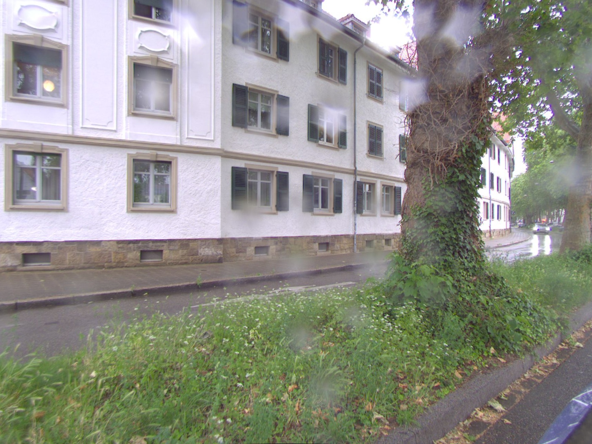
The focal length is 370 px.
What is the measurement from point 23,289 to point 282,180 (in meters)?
9.12

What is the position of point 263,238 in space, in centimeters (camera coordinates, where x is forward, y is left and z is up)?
(1404, 125, -60)

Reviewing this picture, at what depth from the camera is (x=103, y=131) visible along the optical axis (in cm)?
1120

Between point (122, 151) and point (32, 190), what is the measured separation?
2.82 m

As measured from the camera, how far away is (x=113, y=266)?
11.3m

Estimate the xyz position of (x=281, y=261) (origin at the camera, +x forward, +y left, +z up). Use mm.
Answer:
(13349, 523, -1389)

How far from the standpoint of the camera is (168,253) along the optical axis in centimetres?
1195

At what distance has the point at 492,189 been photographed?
3555 centimetres

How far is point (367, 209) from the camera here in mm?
18810

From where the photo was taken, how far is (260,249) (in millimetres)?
14198

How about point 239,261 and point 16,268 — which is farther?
point 239,261

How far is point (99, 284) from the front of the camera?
866cm

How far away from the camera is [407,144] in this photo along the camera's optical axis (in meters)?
5.11

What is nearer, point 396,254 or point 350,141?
point 396,254

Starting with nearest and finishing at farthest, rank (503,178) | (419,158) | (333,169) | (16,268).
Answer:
1. (419,158)
2. (16,268)
3. (333,169)
4. (503,178)

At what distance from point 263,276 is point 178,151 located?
5063mm

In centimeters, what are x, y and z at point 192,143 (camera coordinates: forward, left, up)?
(1237, 350, 255)

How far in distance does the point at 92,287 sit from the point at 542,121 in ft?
64.9

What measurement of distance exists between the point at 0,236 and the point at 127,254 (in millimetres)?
3287

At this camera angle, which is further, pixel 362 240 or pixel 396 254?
pixel 362 240

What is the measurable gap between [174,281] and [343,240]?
379 inches

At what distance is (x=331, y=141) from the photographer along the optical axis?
56.0ft

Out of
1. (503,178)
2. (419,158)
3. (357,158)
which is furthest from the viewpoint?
(503,178)
